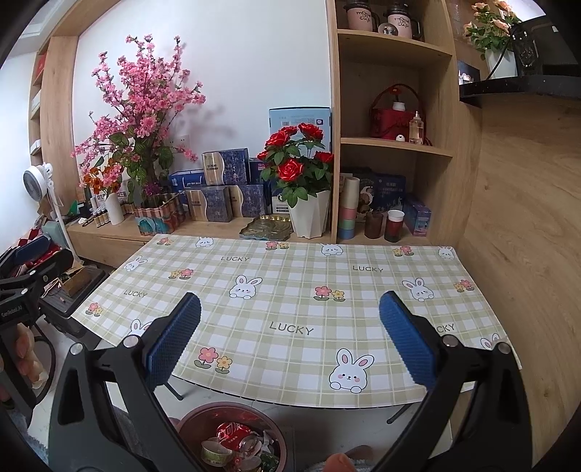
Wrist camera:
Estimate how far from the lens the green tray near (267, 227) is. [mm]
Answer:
about 950mm
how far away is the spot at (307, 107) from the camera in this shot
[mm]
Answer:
about 855mm
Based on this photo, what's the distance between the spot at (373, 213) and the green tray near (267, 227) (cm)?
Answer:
about 44.0cm
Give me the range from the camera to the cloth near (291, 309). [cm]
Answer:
about 50.3cm
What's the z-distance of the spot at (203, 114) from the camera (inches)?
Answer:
about 39.5in
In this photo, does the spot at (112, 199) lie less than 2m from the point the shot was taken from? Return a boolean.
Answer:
true
